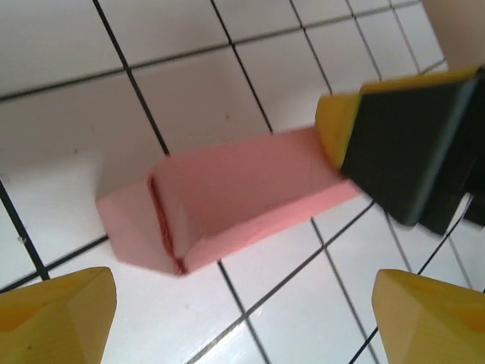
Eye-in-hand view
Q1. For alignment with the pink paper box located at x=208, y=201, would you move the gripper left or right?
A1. left

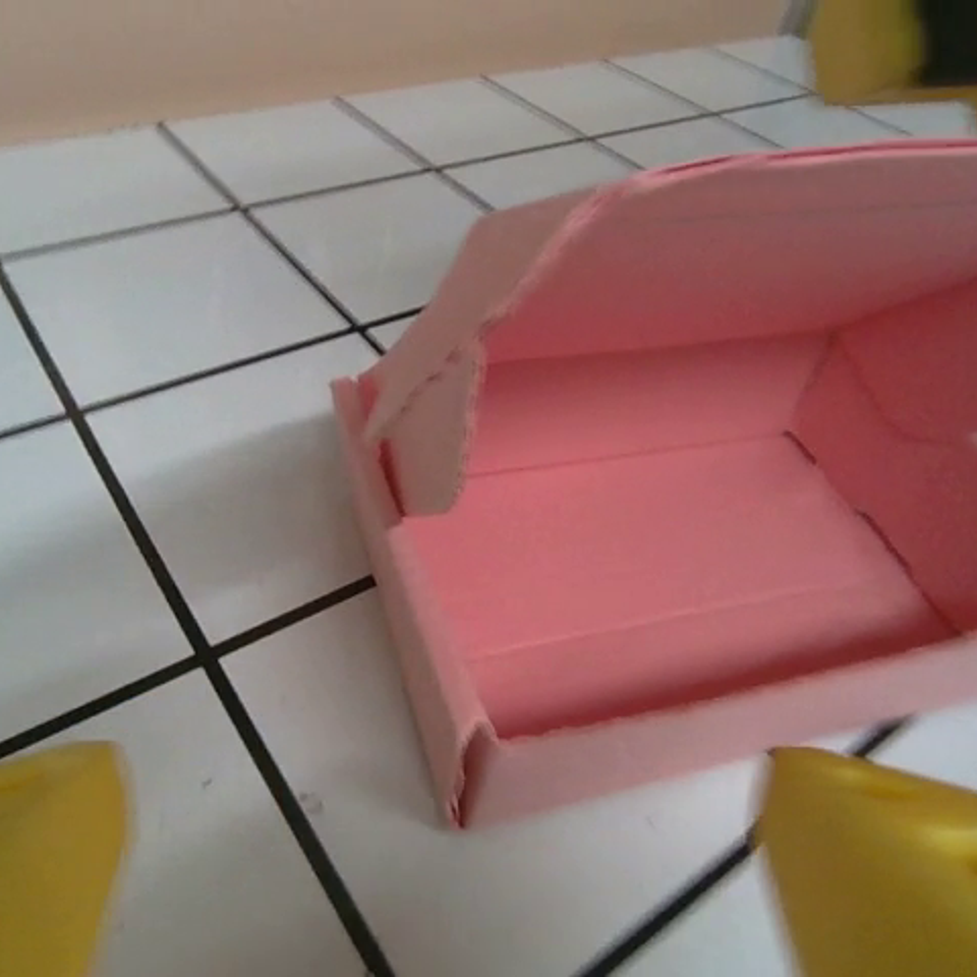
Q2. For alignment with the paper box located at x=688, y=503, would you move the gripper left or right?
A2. right

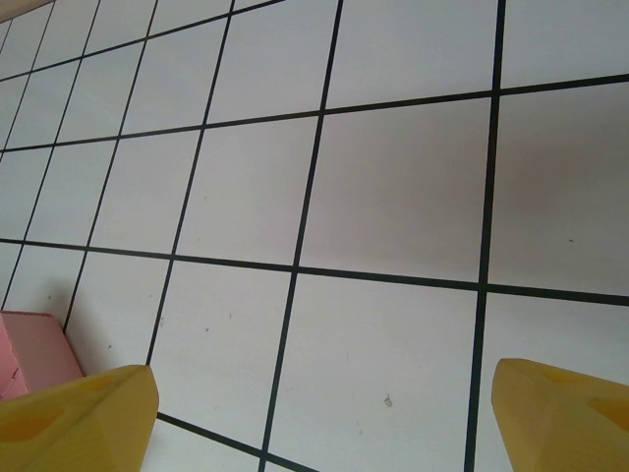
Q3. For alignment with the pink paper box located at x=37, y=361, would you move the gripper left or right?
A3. left

